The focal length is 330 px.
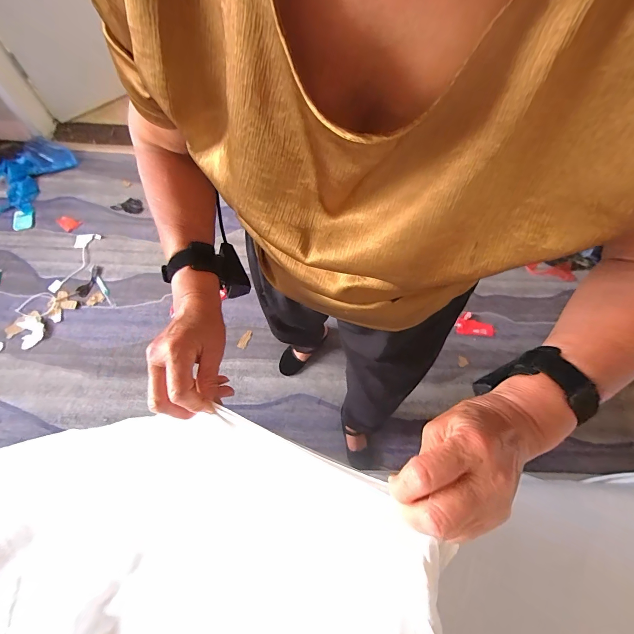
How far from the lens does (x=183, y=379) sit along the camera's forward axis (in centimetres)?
28.7

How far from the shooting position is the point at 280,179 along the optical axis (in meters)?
0.23

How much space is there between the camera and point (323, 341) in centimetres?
126.2

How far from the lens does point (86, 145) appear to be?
5.249 feet

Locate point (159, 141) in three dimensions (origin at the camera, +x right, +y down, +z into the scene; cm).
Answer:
(-16.8, -18.4, 34.2)

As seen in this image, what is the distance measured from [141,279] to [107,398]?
483 mm

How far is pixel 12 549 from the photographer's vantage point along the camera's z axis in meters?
0.51

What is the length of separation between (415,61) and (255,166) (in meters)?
0.11

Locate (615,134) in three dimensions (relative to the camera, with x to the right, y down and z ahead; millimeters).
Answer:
(143, -87, 162)

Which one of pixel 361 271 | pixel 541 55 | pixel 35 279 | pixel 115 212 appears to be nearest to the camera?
pixel 541 55

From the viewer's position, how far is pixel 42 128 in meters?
1.57

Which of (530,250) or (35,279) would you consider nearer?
(530,250)

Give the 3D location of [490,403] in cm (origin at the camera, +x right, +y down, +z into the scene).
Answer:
(13.7, 6.9, 26.3)

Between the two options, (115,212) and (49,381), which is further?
(115,212)

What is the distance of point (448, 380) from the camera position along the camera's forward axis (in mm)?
1265

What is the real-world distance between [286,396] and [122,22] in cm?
108.2

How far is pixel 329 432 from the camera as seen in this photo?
1.13 metres

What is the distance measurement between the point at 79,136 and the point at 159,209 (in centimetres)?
180.2

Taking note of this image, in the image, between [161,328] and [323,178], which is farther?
[161,328]

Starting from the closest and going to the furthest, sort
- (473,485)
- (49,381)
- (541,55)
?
(541,55) < (473,485) < (49,381)

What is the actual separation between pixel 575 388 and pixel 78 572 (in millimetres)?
727

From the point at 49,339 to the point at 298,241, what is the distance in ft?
4.47

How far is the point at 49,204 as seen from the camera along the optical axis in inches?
58.35
